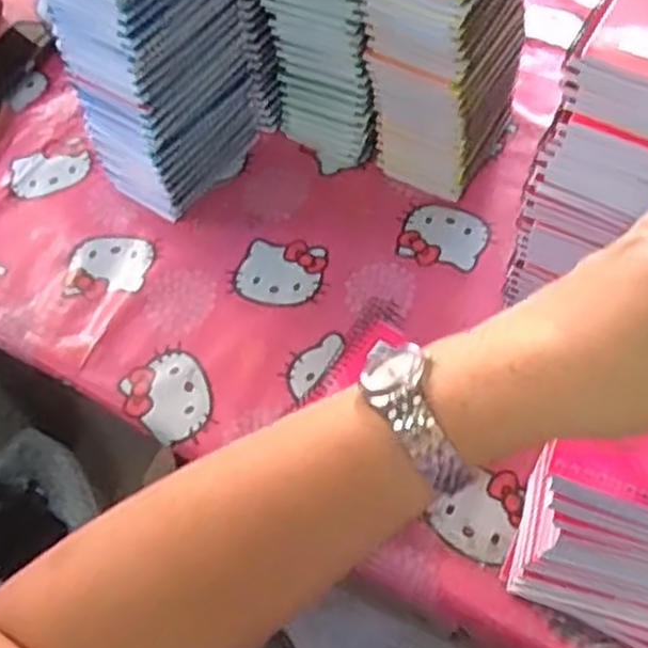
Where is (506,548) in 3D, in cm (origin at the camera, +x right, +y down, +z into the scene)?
(13.3, 16.3, 58.4)

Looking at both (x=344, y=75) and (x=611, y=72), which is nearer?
(x=611, y=72)

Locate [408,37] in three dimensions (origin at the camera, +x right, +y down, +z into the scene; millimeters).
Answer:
(67, -227, 618)

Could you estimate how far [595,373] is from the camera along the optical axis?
0.934ft

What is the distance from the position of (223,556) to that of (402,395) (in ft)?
0.291

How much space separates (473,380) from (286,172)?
0.533 m

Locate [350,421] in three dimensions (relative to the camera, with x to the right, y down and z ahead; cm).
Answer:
(1.0, 3.7, 30.3)

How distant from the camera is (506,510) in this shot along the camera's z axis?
598 mm

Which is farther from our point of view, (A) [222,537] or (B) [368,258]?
(B) [368,258]

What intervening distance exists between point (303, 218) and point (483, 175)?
7.16 inches

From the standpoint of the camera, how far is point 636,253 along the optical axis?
0.982ft

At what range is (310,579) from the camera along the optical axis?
1.003ft

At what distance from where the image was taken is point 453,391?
289 millimetres

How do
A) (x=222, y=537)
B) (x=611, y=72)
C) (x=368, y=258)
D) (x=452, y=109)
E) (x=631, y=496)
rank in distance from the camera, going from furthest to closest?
(x=368, y=258) → (x=452, y=109) → (x=611, y=72) → (x=631, y=496) → (x=222, y=537)

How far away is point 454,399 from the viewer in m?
0.288

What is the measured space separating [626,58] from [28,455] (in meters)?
1.073

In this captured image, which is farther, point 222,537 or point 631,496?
point 631,496

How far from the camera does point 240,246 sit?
74.2 centimetres

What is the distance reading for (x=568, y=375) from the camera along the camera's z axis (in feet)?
0.935

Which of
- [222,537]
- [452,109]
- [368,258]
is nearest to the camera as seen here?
[222,537]

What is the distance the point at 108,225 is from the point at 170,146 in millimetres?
118

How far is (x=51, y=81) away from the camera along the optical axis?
0.874m

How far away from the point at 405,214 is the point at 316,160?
11.2cm
